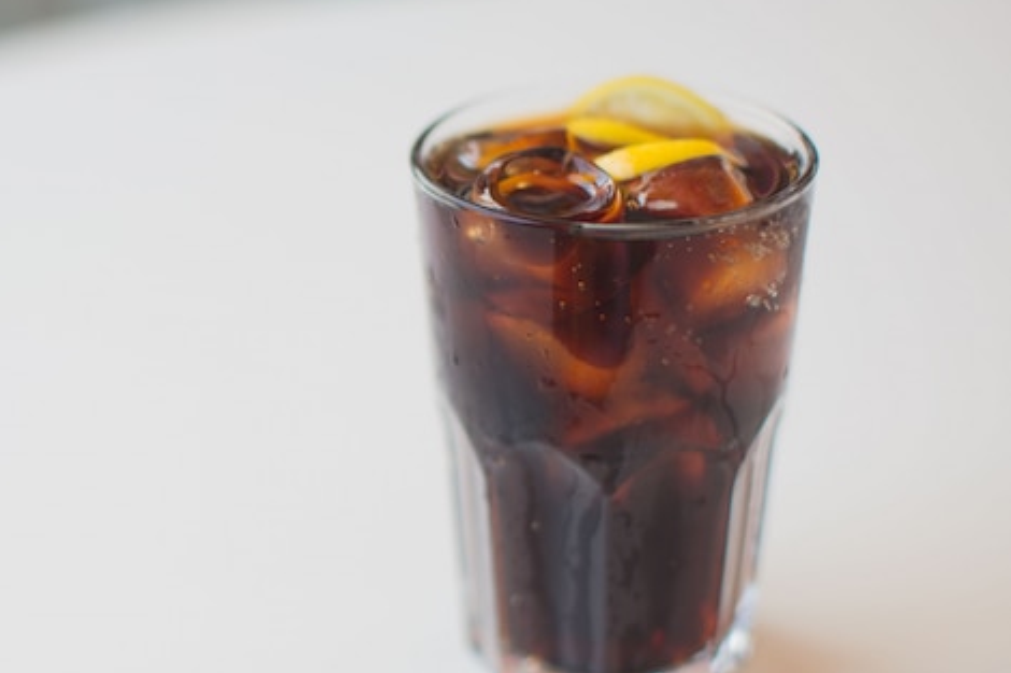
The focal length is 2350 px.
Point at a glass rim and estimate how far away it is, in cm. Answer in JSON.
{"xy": [631, 228], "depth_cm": 47.8}
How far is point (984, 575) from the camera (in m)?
0.563
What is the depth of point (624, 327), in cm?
49.1
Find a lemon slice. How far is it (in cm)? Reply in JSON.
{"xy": [652, 106], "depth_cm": 52.9}
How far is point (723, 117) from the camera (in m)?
0.533
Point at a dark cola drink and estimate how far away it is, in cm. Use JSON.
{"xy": [614, 379], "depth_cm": 50.0}
